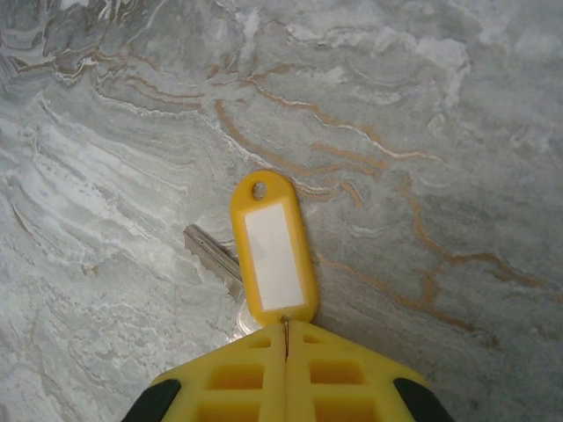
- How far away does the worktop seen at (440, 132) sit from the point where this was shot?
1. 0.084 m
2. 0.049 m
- 1.
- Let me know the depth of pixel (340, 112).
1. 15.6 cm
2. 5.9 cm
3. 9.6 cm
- 3.
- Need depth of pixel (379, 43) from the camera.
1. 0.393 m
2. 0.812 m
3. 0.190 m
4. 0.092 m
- 4.
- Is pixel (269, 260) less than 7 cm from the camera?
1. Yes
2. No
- 2.
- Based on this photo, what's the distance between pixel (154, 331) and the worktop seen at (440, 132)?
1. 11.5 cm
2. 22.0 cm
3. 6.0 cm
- 1.
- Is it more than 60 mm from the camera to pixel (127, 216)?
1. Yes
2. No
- 1.
